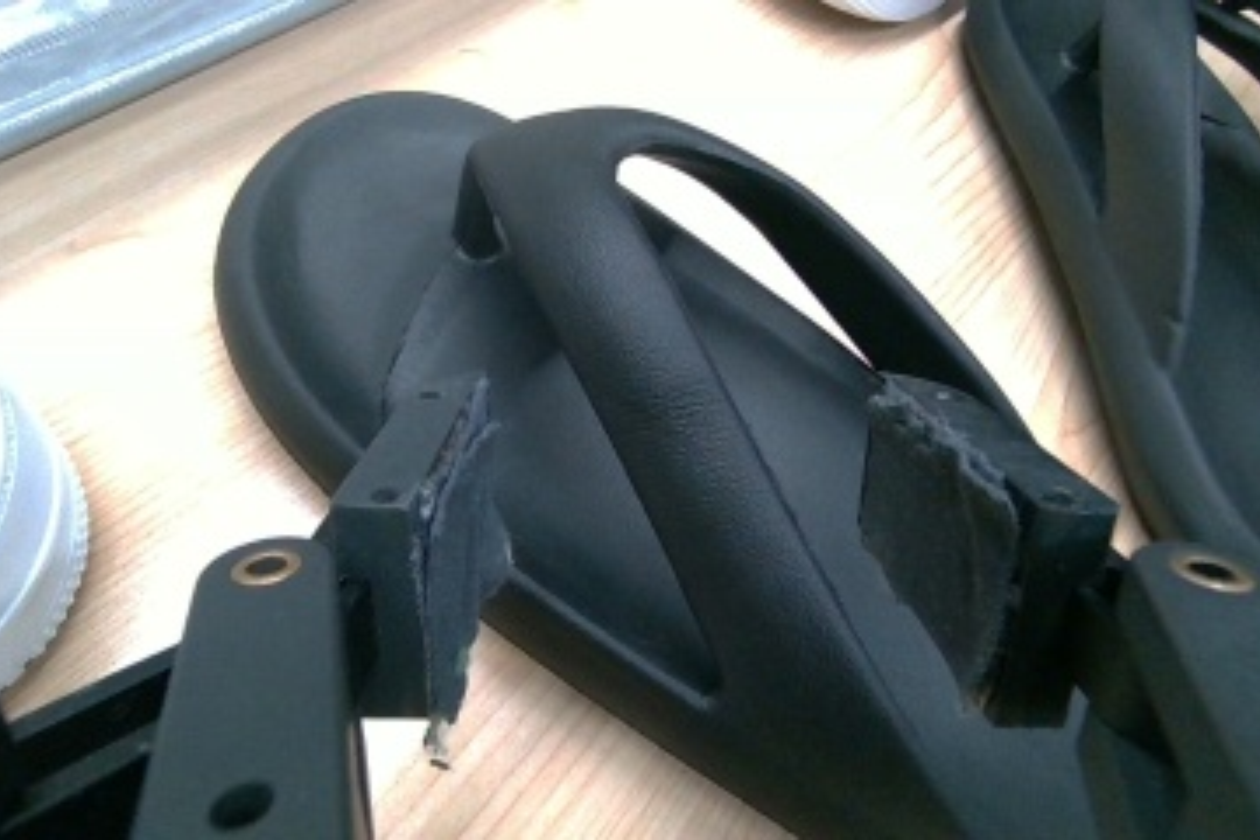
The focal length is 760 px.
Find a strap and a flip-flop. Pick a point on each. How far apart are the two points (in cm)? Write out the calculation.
Strap: at (547, 215), depth ≈ 15.0 cm
Flip-flop: at (442, 253), depth ≈ 19.2 cm
Offset in the image plane ≈ 3.0 cm
Depth offset = 19.2 − 15.0 = 4.2 cm
Distance = √(offset in the image plane² + depth offset²) = √(3.0² + 4.2²) = 5.2 cm
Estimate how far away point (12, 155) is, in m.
0.194
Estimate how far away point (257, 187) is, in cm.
18.4
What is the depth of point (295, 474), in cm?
17.2
